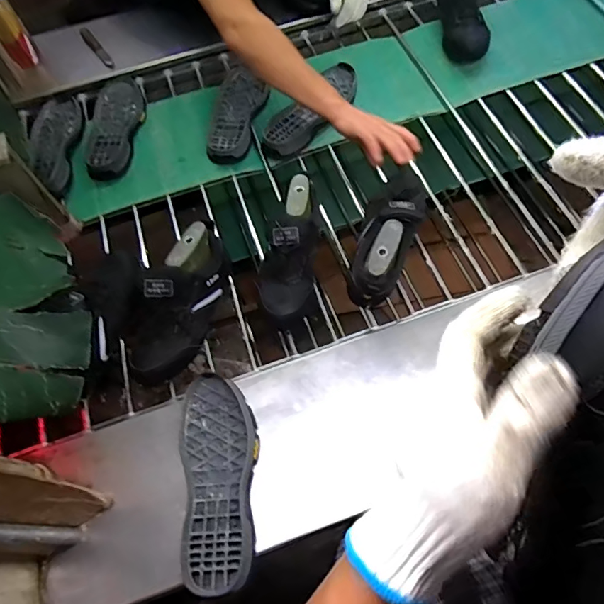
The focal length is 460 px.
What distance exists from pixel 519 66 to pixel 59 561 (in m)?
1.300

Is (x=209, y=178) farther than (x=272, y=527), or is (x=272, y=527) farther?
(x=209, y=178)

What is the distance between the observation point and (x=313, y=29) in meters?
1.168

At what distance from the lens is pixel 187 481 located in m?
0.639

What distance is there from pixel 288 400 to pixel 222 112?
0.675 m

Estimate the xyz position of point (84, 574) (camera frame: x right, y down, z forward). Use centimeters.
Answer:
(-29.5, 36.9, 62.3)

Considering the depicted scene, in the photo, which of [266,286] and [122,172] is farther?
[122,172]

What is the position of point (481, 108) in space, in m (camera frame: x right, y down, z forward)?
(0.399, -0.430, 1.021)

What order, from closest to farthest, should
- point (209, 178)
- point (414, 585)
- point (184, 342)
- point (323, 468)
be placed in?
point (414, 585), point (323, 468), point (184, 342), point (209, 178)

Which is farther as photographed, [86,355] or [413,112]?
[413,112]

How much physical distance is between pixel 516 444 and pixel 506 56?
1.146 m

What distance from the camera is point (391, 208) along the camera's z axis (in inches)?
29.46

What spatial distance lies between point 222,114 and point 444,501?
3.183ft

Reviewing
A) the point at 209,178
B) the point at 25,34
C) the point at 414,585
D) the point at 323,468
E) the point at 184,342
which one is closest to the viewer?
the point at 414,585

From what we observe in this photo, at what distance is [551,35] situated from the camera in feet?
3.685

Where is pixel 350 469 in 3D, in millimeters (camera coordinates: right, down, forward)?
(72, 249, 683)

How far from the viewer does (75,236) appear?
2.899 feet

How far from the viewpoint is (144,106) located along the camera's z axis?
3.528 ft

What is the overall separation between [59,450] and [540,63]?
4.133ft

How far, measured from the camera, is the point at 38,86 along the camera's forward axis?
3.731 feet

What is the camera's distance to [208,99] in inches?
41.73

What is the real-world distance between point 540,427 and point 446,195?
3.740ft

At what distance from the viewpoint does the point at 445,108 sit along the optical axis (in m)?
1.015
